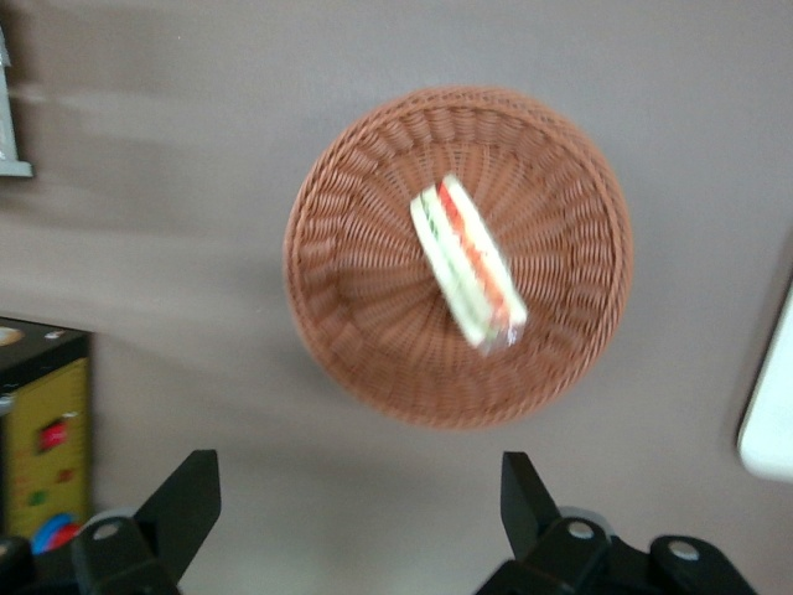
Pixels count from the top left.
the sandwich above/below tool axis (wrist cam) (m; count down as positive)	-0.050
jaw tips to the sandwich forward along the tool axis (m)	0.213
the basket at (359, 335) depth along approach from the jaw tips (m)	0.303
the basket horizontal side vs hand	left
